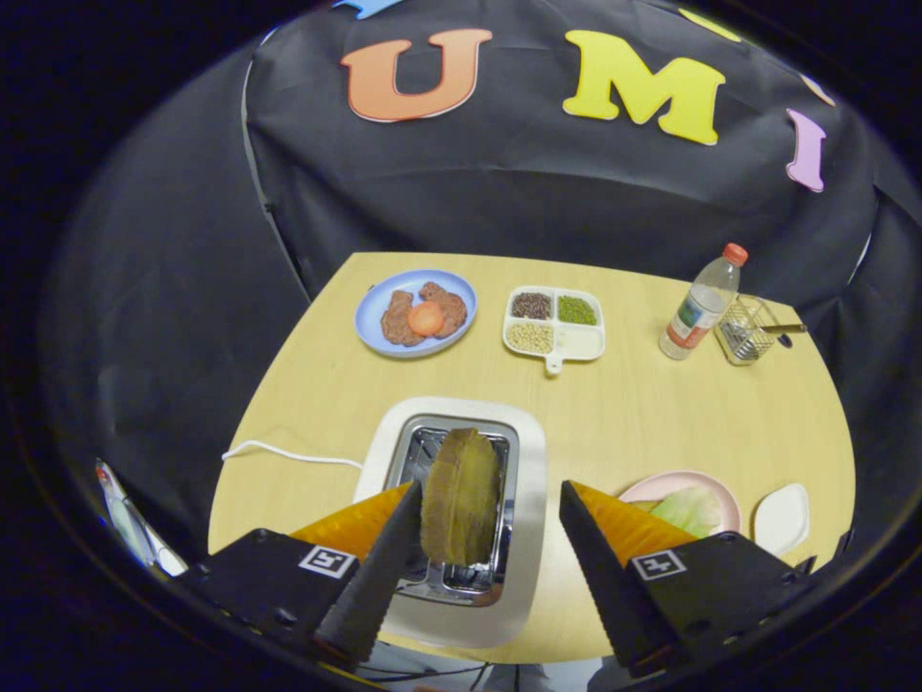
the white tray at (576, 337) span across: 16.2 centimetres
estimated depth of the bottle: 35.2 centimetres
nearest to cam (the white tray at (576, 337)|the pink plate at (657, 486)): the pink plate
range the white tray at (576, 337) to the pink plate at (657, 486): 27.6 centimetres
